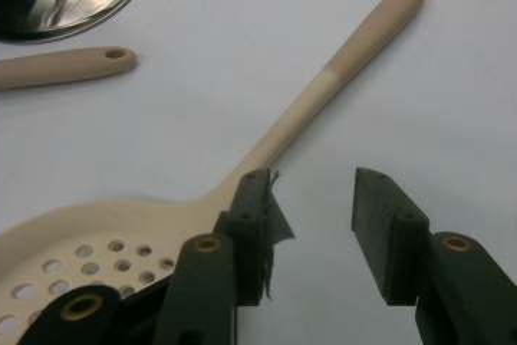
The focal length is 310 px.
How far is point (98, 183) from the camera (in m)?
0.19
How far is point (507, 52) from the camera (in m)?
0.21
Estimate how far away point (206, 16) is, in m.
0.24
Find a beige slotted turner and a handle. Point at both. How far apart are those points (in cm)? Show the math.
Beige slotted turner: pixel (104, 242), depth ≈ 16.0 cm
Handle: pixel (84, 63), depth ≈ 21.1 cm
Offset in the image plane ≈ 11.8 cm
Depth offset = 21.1 - 16.0 = 5.1 cm
Distance = sqrt(offset in the image plane^2 + depth offset^2) = sqrt(11.8^2 + 5.1^2) = 12.9 cm
